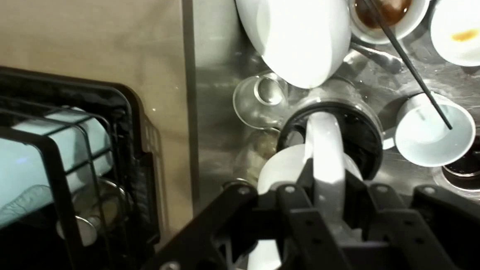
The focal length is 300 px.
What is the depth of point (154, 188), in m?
0.38
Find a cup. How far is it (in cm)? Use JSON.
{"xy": [432, 146], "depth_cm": 42.0}
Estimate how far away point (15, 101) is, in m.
0.32
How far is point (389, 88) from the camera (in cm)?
43.4
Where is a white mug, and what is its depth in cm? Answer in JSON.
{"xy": [26, 196], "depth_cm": 25.1}
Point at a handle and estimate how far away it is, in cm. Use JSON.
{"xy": [323, 145], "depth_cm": 15.1}
